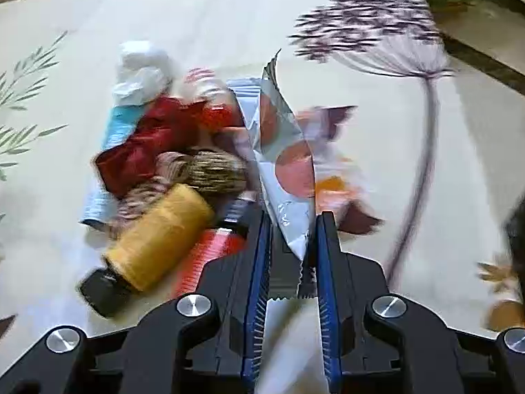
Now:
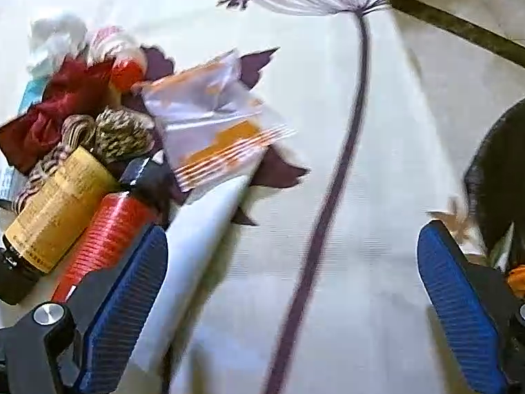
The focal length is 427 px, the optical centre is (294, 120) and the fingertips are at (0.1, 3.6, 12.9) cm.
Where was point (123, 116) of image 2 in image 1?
[220, 159]
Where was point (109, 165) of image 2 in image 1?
[207, 201]
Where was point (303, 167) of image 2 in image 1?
[376, 217]
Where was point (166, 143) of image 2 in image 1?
[256, 185]
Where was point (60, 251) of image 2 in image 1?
[157, 274]
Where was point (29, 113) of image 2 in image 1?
[126, 144]
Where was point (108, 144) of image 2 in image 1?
[204, 181]
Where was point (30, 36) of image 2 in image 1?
[118, 66]
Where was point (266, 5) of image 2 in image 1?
[343, 60]
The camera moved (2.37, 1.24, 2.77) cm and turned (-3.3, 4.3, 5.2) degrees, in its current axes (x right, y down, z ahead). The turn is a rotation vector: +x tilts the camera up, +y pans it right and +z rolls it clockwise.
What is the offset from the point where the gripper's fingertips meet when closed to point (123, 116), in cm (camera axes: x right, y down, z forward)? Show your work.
In image 1: (220, 159)
Lens distortion: too large to triangulate
Depth ≈ 17.3 cm
Right of the camera ≈ -7.3 cm
Down from the camera ≈ -0.2 cm
From the fingertips = (right, down, depth) − fingertips = (-7.3, -0.2, 17.3) − (0.1, 3.6, 12.9) = (-7.4, -3.8, 4.4) cm
If I closed now, would that point be between the fingertips? no
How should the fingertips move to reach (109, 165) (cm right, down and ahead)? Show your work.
In image 1: (207, 201)
Lens distortion: too large to triangulate
Depth ≈ 16.4 cm
Right of the camera ≈ -7.6 cm
Down from the camera ≈ 1.8 cm
From the fingertips = (right, down, depth) − fingertips = (-7.6, 1.8, 16.4) − (0.1, 3.6, 12.9) = (-7.7, -1.8, 3.5) cm
If I closed now, would that point be between the fingertips? no
